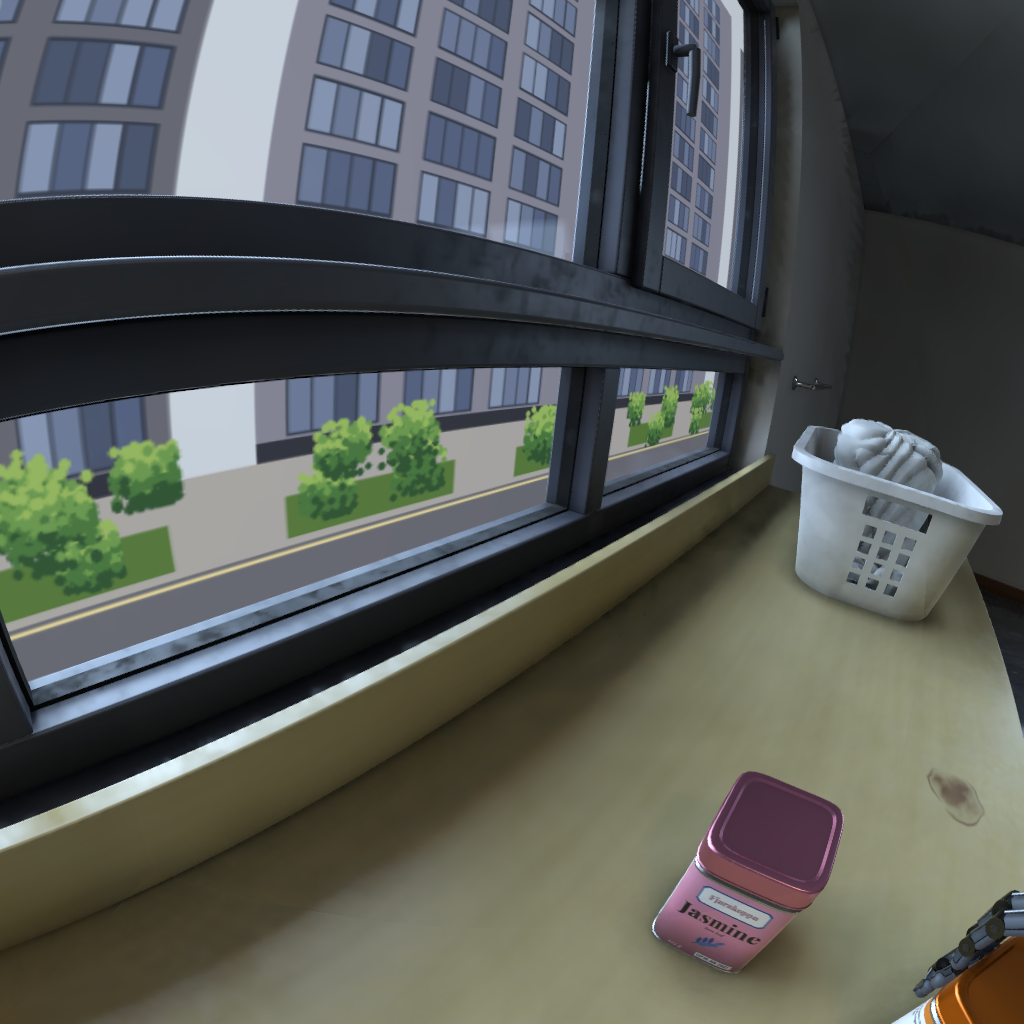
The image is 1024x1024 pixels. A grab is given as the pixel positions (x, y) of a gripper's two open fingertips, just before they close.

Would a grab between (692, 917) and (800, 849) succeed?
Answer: No

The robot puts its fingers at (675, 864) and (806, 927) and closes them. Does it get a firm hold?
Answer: Yes

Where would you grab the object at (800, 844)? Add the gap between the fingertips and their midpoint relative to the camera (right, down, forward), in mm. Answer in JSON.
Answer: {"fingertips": [[680, 861], [819, 899]], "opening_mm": 90, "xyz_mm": [136, 210, 227]}

